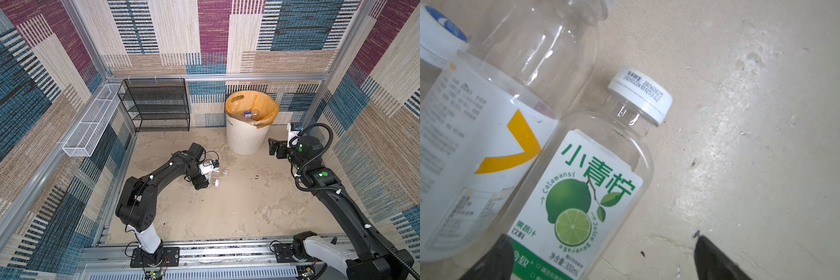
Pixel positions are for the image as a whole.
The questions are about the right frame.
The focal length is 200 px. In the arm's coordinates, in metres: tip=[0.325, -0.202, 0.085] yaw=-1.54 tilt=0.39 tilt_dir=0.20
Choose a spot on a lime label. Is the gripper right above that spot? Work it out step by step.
Lime label: at (591, 193)
Where the gripper would land: (609, 215)
Error right in the image ≈ -0.011 m
Error up in the image ≈ 0.012 m
Image right, in the arm's axes = (cos(yaw), sin(yaw)) = (cos(-1.54), sin(-1.54)) = (0.031, -1.000)
Image up, in the arm's axes = (-sin(yaw), cos(yaw)) = (1.000, 0.031)
Move = error right × image right + error up × image up = -0.011 × (0.031, -1.000) + 0.012 × (1.000, 0.031) = (0.012, 0.011) m
Target = tip + move = (0.325, -0.202) + (0.012, 0.011) = (0.337, -0.191) m
Length of the move = √(0.012² + 0.011²) = 0.016 m
Lined up (within 0.02 m)? 0.016 < 0.02, so yes
